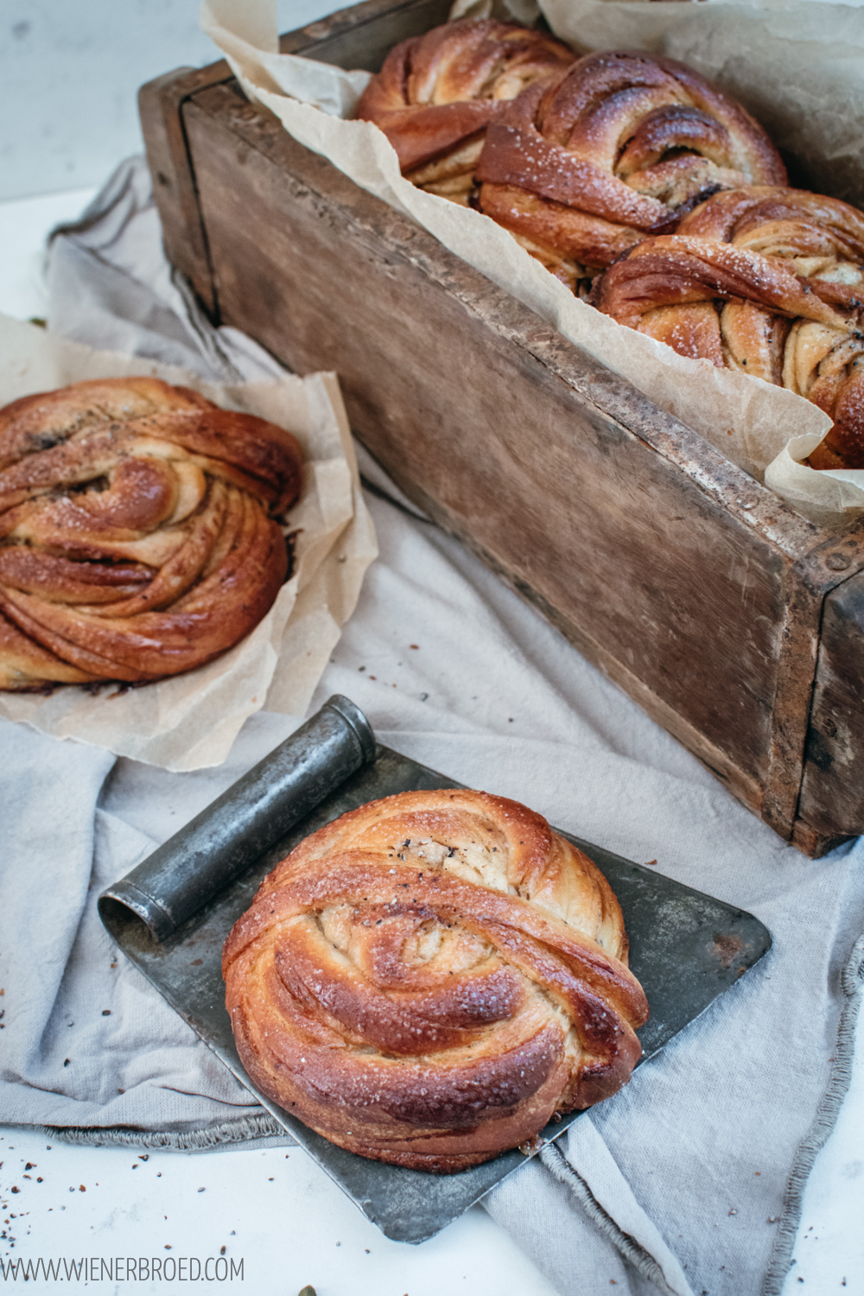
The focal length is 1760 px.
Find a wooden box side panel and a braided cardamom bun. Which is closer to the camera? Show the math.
Wooden box side panel: at (506, 453), depth ~ 54.6 cm
Braided cardamom bun: at (433, 980), depth ~ 43.7 cm
Comparison: 43.7 < 54.6
Closer to the camera: braided cardamom bun
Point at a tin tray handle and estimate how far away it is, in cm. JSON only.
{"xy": [244, 821], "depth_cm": 50.7}
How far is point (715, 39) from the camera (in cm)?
57.5
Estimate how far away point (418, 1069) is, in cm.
43.1
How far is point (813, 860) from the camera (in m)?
0.50
